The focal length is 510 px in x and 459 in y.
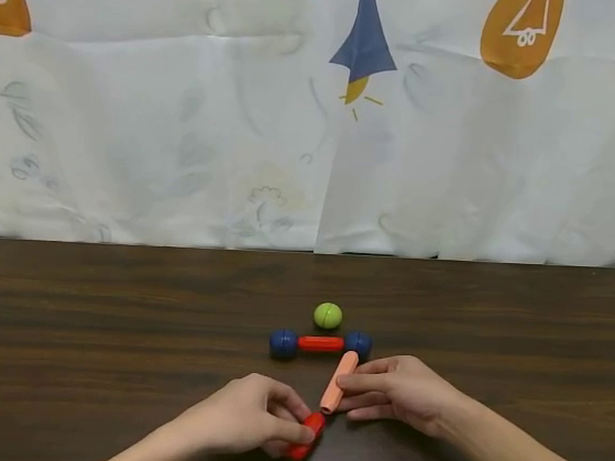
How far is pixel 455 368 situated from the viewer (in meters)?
0.593

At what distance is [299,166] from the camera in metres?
0.676

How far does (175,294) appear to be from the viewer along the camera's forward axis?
2.196 feet

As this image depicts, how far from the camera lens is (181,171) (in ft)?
2.153

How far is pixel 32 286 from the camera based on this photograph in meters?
0.661

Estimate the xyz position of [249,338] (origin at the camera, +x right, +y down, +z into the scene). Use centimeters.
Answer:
(-7.0, 14.7, 61.6)

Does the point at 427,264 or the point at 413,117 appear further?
the point at 427,264

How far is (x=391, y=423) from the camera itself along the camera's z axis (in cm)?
52.9

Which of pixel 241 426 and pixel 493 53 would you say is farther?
pixel 493 53

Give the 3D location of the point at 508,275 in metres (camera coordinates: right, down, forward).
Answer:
(0.295, 0.073, 0.735)

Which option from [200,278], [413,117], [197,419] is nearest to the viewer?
[197,419]

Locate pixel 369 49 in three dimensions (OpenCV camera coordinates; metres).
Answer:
(0.063, -0.200, 0.523)

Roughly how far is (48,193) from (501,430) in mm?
620

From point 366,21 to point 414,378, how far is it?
0.384 metres

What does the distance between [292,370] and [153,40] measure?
424 mm

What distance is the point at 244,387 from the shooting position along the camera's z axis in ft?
1.470

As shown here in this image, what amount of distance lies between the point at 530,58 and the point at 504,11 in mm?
63

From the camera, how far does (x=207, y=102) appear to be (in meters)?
0.601

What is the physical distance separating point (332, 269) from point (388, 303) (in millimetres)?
101

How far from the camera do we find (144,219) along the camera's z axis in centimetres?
71.0

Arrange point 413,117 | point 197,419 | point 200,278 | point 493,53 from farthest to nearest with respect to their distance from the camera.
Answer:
point 200,278
point 413,117
point 493,53
point 197,419

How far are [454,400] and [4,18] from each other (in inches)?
23.71

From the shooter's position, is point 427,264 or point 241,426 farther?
point 427,264
